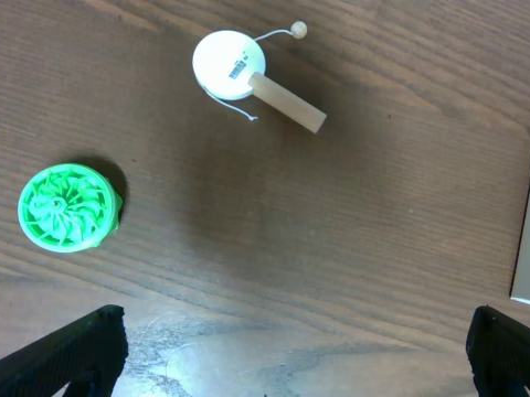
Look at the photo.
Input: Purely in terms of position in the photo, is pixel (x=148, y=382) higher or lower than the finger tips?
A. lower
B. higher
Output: A. lower
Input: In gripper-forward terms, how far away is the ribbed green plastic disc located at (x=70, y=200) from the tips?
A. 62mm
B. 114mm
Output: B. 114mm
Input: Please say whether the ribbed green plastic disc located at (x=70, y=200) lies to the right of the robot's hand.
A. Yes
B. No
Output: B. No
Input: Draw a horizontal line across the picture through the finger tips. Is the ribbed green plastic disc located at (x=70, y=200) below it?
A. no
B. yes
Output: A. no
